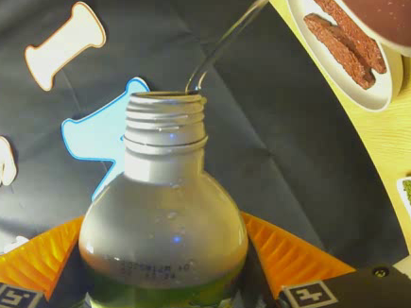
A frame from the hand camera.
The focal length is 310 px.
- Please tell me the depth of the point at (117, 292) as seen from the camera. Roughly is fine. Say it as you would aloud.
- Four inches
- Distance of the bottle at (163, 232) from the lens? Roughly is fine. Say it as you would aloud.
- Four inches
- Work out how far the point at (72, 293) is from the camera's viewpoint. Roughly is fine. Say it as you would aloud.
- Four inches
- What's the range from the camera to the point at (26, 184)? Roughly is fine. Say it as you would aloud.
- Thirty-two inches
- Roughly how far is the point at (72, 293) from the bottle at (163, 232) in the actual scene? Roughly is fine. Say it as you would aloud.
- Two inches
